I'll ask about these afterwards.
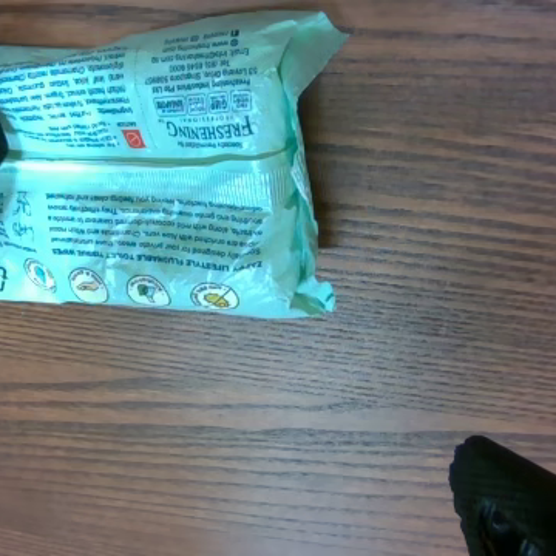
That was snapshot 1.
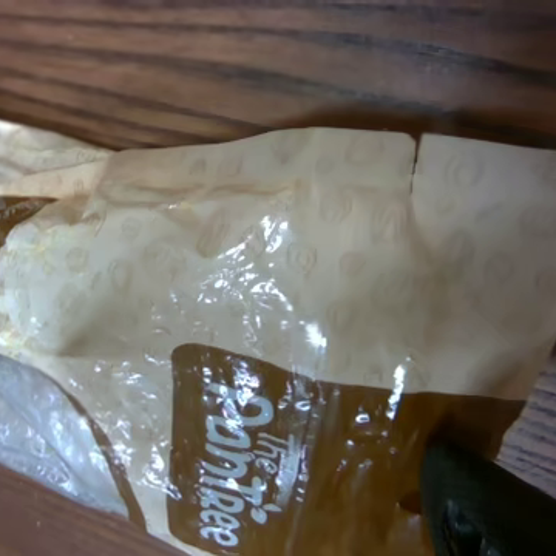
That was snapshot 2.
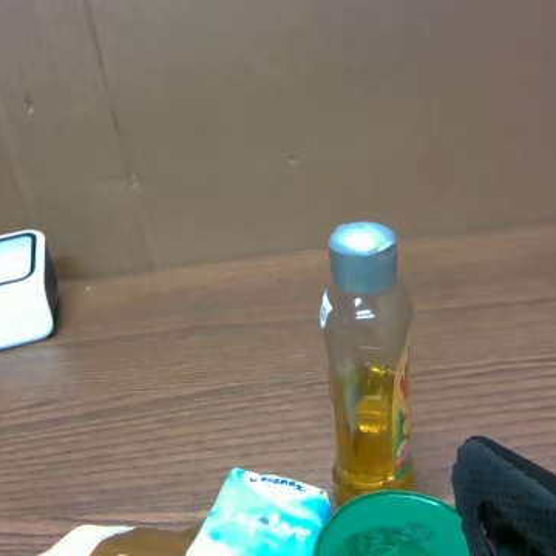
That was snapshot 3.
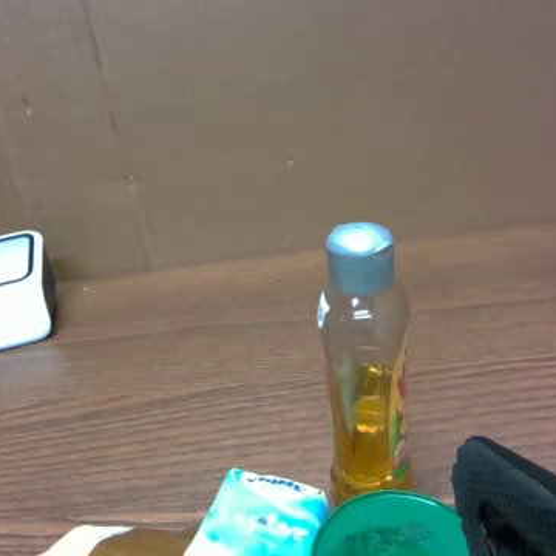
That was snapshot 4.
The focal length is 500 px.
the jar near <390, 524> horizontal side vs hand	right
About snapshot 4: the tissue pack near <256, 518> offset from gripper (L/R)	1.8 cm to the right
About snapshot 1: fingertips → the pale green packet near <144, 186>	6.6 cm
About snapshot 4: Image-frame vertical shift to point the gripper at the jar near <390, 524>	down
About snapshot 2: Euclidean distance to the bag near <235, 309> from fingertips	2.9 cm
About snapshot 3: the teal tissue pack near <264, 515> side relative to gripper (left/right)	right
